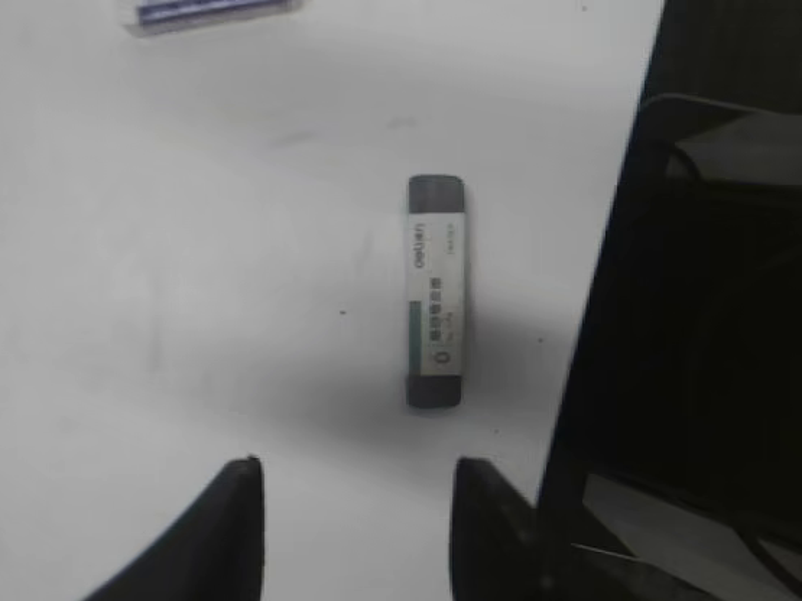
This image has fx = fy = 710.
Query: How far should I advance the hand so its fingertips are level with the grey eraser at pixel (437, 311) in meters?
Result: 0.089
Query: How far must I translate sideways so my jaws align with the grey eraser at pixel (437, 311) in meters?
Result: right by 0.024
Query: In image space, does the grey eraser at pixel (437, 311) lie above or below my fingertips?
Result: above
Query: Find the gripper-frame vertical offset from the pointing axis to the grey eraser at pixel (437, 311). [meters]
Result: up by 0.006
